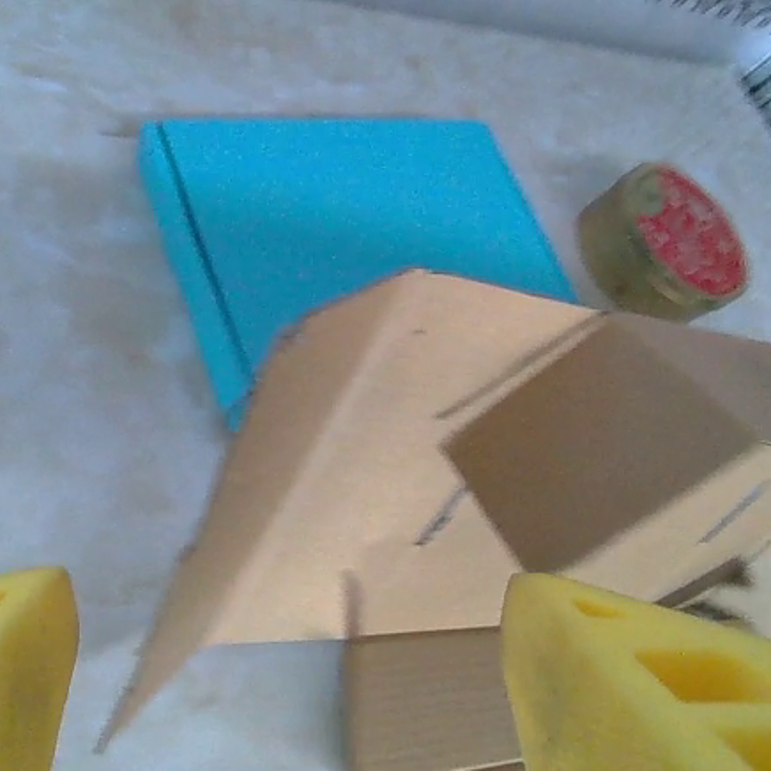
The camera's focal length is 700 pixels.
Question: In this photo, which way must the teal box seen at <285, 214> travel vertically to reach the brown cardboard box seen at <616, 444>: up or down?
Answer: down

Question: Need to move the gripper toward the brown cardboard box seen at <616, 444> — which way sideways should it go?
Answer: right

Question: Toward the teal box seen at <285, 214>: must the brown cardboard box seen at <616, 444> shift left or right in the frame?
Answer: left

